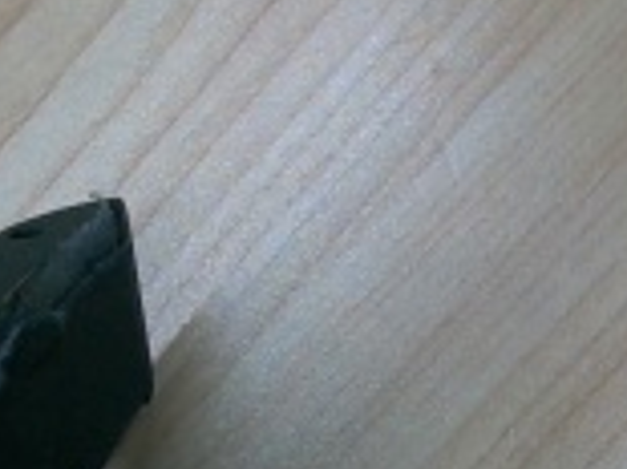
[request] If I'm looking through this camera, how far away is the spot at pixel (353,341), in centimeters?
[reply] Roughly 10 cm.
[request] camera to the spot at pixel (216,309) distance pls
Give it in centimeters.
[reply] Roughly 10 cm.
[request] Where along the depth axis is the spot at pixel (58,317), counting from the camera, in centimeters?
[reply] Roughly 8 cm.
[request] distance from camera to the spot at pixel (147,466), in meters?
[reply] Roughly 0.10 m.
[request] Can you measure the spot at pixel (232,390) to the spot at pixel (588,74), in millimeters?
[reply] Roughly 59 mm.
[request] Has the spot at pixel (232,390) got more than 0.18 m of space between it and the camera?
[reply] No.
